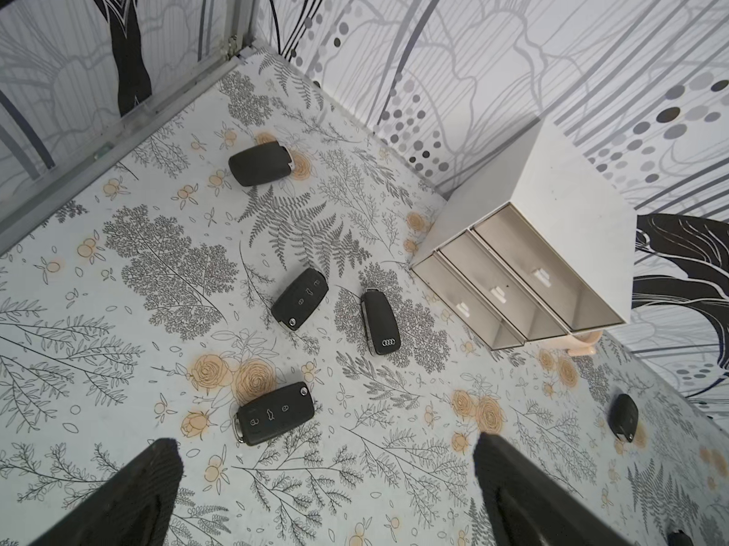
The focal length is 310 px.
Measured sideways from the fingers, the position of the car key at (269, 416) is two inches left.
